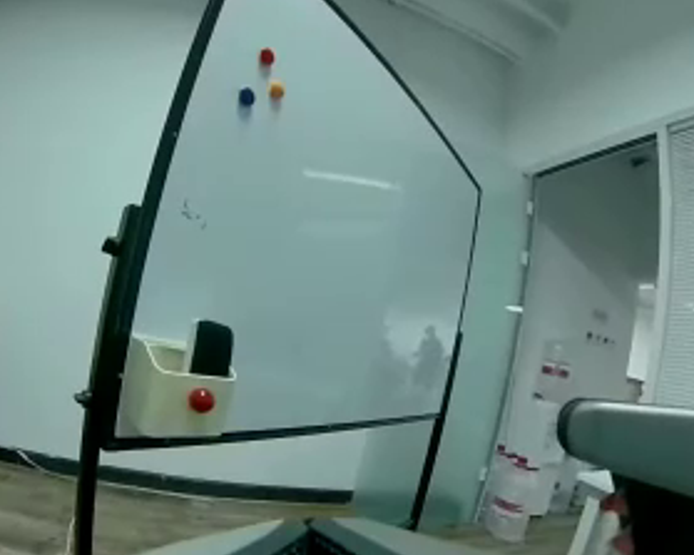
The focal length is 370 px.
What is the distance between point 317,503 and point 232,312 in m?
1.865

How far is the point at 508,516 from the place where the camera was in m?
1.964

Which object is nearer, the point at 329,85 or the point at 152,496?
the point at 329,85

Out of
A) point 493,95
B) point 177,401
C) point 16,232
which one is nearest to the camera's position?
point 177,401

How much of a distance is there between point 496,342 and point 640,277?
1.825 m

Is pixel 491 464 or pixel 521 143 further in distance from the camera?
pixel 521 143

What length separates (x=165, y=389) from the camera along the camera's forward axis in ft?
1.267

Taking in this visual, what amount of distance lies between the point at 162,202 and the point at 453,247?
1.014 meters

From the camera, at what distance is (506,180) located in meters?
2.395

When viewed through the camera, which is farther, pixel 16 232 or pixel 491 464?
pixel 491 464

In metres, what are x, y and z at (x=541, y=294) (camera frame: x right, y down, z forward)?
(1.332, 0.092, 2.496)

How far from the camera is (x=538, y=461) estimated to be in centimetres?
223.2

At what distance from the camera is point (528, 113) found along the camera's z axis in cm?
258.4

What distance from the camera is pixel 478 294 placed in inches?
86.50

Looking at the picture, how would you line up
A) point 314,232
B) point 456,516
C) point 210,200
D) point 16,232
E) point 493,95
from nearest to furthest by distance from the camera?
point 210,200 < point 314,232 < point 16,232 < point 456,516 < point 493,95

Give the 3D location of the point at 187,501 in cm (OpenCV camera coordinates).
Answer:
(-82.0, 116.5, 162.9)

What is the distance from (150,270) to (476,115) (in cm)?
277.1

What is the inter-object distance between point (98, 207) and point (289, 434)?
1.698 m

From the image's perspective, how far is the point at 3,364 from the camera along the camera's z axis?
1.447 metres

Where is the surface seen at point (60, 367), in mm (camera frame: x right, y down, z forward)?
(-1472, 425, 1569)

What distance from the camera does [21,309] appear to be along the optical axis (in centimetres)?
151.1

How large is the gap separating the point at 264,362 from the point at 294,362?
0.077 m

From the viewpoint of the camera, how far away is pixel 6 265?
149.6 cm
